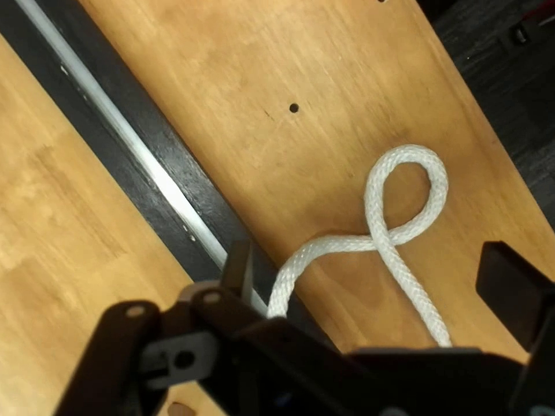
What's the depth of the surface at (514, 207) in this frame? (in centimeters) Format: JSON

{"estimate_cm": 42.0}

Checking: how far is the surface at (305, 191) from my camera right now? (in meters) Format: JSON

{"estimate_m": 0.427}

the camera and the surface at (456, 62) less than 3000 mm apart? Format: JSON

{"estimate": true}

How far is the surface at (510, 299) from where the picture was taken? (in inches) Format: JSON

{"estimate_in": 5.4}

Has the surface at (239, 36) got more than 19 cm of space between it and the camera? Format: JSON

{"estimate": true}

